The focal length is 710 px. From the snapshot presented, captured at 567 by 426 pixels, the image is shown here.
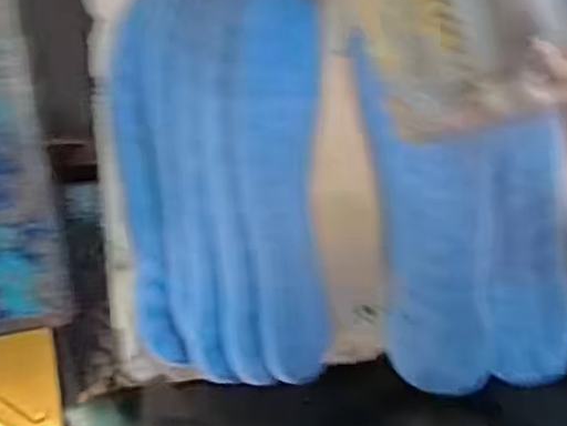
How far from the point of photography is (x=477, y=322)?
48.7 centimetres

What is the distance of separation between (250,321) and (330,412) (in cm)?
11.8

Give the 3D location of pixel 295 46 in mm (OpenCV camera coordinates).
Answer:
(7, -107, 453)

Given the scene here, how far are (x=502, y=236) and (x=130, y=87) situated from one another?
0.264 metres

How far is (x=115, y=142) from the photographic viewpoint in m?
0.465

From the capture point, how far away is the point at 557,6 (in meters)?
0.260

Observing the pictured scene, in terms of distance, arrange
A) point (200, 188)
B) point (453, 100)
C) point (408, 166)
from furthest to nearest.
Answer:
point (408, 166)
point (200, 188)
point (453, 100)

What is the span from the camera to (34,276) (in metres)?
0.350

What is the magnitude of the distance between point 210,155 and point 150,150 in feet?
0.137

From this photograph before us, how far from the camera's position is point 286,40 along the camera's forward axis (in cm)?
44.9

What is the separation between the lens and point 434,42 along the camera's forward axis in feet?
0.996

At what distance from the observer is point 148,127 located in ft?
1.460

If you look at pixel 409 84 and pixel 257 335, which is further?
pixel 257 335

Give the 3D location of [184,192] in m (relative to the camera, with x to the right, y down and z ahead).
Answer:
(-0.062, -0.013, 0.440)

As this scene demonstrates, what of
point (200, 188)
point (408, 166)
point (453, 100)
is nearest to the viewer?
point (453, 100)

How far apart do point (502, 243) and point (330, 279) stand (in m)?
0.120

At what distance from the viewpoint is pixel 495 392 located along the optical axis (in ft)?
1.767

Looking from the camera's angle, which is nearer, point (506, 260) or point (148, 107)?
point (148, 107)

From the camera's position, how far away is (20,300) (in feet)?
1.137

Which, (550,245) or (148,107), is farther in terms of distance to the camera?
(550,245)

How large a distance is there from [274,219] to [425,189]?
0.347ft

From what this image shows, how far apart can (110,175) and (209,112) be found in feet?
0.285

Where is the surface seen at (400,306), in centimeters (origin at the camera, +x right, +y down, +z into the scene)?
(7.9, 6.3, 49.9)
